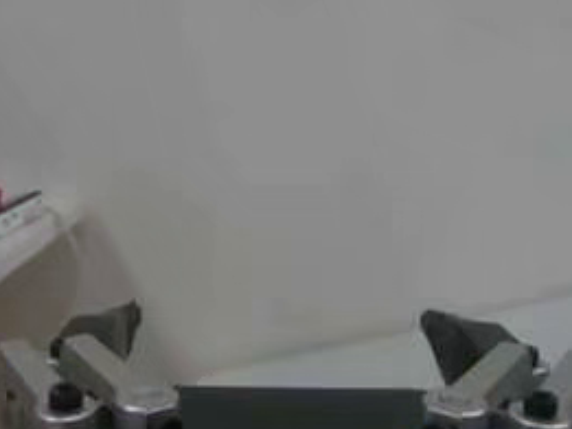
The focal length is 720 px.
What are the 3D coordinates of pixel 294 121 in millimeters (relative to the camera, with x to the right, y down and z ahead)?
(8, -86, 662)

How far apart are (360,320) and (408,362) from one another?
0.081m

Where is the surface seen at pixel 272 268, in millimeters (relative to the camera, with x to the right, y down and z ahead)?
(-14, 50, 708)

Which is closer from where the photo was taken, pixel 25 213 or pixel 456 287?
pixel 25 213

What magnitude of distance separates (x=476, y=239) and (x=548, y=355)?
0.425 feet

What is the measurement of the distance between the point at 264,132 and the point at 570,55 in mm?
277

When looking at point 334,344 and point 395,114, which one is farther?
point 334,344

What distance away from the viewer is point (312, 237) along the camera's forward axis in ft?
2.277

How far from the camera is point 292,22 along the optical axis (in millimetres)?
635

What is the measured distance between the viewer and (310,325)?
28.38 inches

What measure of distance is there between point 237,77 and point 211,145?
0.069 meters

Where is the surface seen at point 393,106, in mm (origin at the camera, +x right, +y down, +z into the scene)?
(96, -98, 649)

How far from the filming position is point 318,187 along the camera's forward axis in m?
0.679

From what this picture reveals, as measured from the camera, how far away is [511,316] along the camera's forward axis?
66.6cm

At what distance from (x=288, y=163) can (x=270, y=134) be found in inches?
1.24

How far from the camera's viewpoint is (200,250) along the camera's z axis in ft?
2.329

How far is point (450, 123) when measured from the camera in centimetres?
64.9

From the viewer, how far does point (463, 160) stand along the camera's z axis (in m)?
0.657

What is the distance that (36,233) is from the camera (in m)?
0.595

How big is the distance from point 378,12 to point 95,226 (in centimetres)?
34.2
